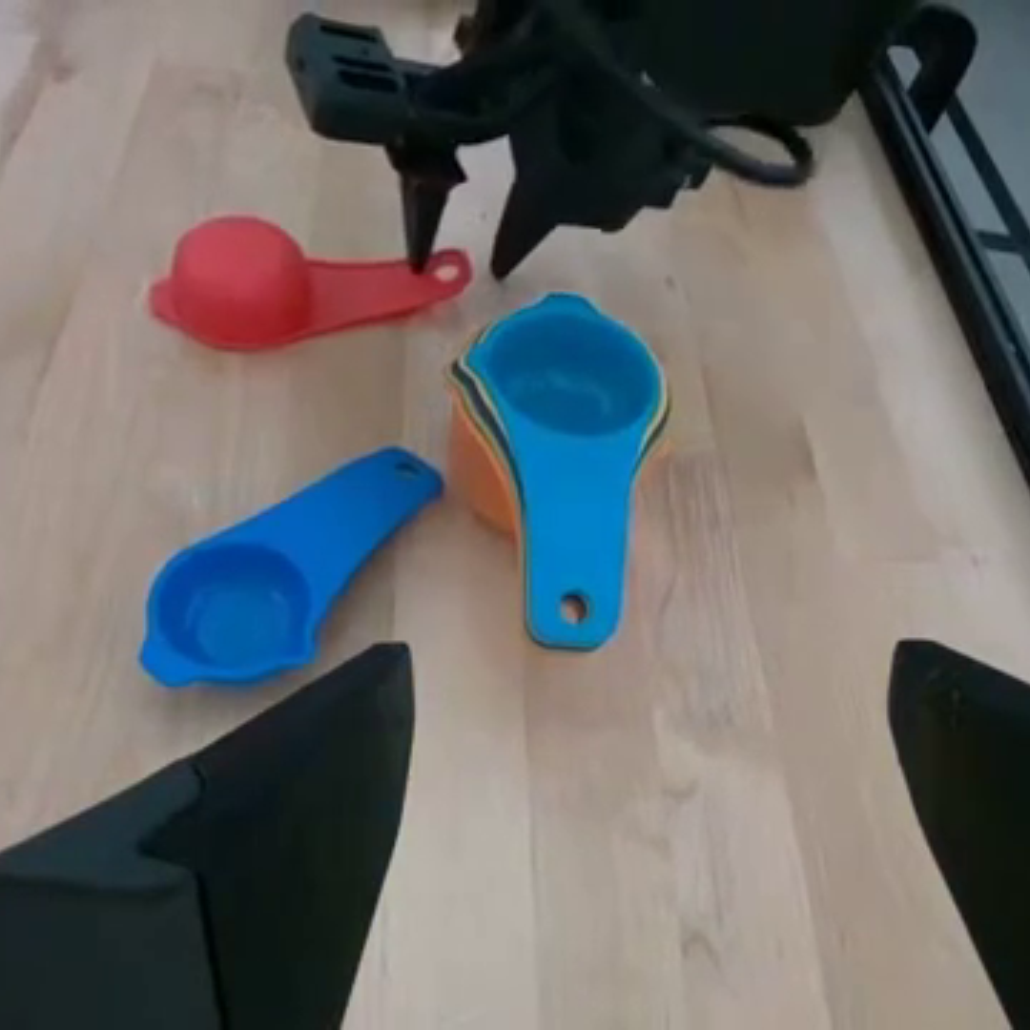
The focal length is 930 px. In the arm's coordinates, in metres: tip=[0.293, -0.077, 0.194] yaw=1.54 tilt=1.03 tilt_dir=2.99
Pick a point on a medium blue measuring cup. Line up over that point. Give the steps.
Medium blue measuring cup: at (256, 587)
Spot straight below the gripper: (458, 1003)
Offset right in the picture ≈ -0.081 m
Offset up in the picture ≈ 0.125 m
Picture right, in the arm's axes = (cos(yaw), sin(yaw)) = (cos(1.54), sin(1.54)) = (0.031, 1.000)
Picture up, in the arm's axes = (-sin(yaw), cos(yaw)) = (-1.000, 0.031)
Move = offset right × picture right + offset up × picture up = -0.081 × (0.031, 1.000) + 0.125 × (-1.000, 0.031) = (-0.128, -0.077) m
Goal = tip + move = (0.293, -0.077) + (-0.128, -0.077) = (0.165, -0.154) m
Length of the move = √((-0.128)² + (-0.077)²) = 0.149 m
Lined up before the move (within 0.02 m)? 0.149 ≥ 0.02, so no
